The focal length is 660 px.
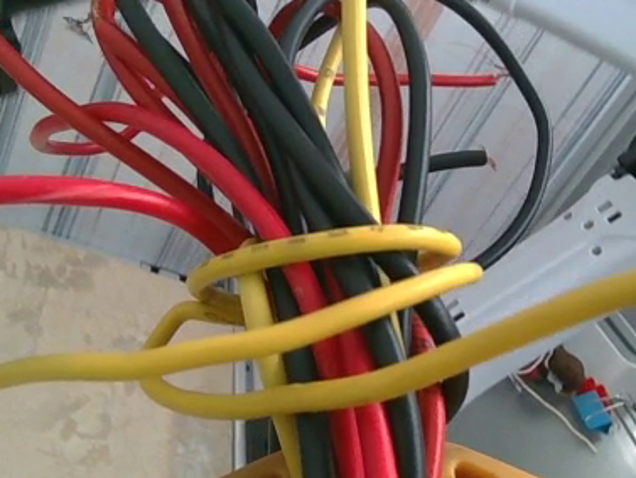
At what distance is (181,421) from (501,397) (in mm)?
403

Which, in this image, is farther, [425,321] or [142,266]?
[142,266]

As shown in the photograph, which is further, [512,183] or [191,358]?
[512,183]

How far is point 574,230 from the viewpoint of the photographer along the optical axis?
0.368 m

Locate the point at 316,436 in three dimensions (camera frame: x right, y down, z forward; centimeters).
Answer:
(0.0, 1.9, 6.4)

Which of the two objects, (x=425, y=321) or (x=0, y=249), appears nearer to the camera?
(x=425, y=321)

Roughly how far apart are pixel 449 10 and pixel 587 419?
1.686 feet

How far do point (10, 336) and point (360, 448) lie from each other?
498 mm

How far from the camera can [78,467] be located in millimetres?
441

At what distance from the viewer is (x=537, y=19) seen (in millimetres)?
265

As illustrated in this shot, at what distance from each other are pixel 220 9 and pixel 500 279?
32.8 cm

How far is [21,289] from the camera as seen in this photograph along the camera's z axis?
543 millimetres

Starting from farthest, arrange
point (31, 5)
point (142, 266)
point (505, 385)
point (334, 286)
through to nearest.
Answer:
point (505, 385) → point (142, 266) → point (31, 5) → point (334, 286)

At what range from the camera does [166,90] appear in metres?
0.084

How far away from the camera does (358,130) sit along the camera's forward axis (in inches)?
3.10

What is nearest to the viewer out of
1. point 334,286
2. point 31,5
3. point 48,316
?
point 334,286

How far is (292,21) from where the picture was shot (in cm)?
8.8

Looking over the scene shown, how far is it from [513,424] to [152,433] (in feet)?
1.367

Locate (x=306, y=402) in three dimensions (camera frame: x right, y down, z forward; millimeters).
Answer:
(-1, 16, 64)

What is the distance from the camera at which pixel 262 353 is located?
0.067 m

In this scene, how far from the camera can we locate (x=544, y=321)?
0.064 m

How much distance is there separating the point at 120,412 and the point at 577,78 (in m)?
0.534

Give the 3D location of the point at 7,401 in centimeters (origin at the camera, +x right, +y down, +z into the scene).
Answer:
(-20.9, 10.9, 45.6)
